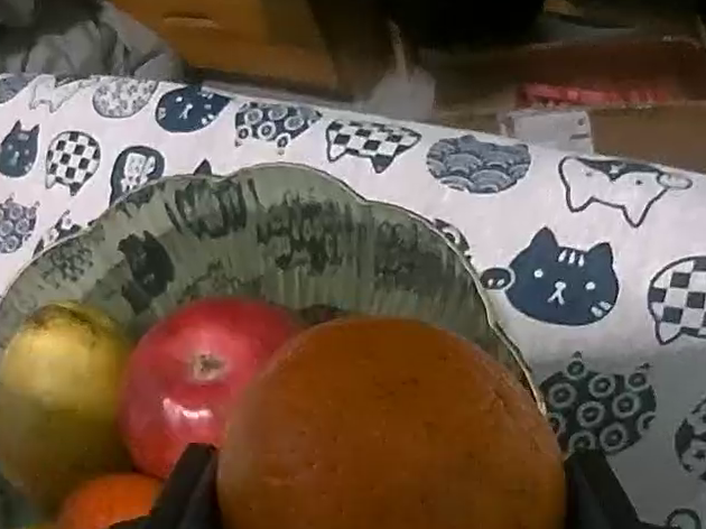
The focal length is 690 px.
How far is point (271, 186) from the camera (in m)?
0.281
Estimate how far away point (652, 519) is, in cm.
17.8
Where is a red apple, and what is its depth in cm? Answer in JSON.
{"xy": [198, 355], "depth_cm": 19.8}
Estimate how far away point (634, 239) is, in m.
0.230
